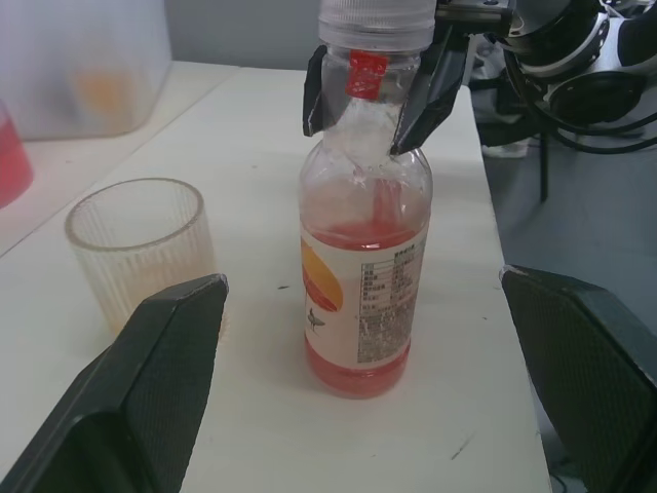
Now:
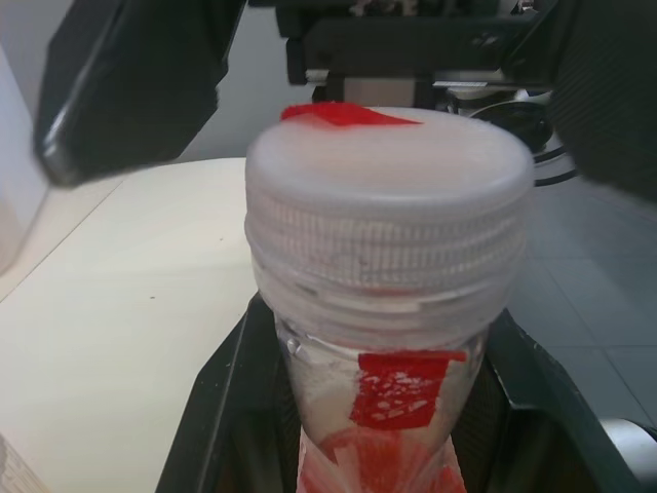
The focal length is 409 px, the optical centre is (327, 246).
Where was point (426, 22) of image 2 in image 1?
out of view
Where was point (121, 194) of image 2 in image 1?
[235, 90]
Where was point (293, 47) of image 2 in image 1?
out of view
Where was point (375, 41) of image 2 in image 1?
out of view
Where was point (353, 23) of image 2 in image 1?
out of view
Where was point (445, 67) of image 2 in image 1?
out of view
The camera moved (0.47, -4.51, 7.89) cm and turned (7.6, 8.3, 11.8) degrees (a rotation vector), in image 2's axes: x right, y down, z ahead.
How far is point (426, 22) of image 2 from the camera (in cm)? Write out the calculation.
Same point in image 1: out of view, so can't triangulate
Depth by eye ≈ 10.0 cm
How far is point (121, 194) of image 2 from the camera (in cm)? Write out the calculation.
Same point in image 1: (235, 90)
Lens distortion: small
With the camera's turn undone = (235, 90) rotated by (-7.6, -8.3, -11.8) degrees = (150, 171)
Disparity in x = 150 − 121 = 29 px
Pixels from centre = 150 − 327 = -177 px
Depth = (focal length × move right − pixels from centre × move ahead) ÷ disparity = (409 × 0.47 − (-177) × 7.89) ÷ 29 = (192.23 − (-1396.53)) ÷ 29 = 1588.76 ÷ 29 = 54.8 cm
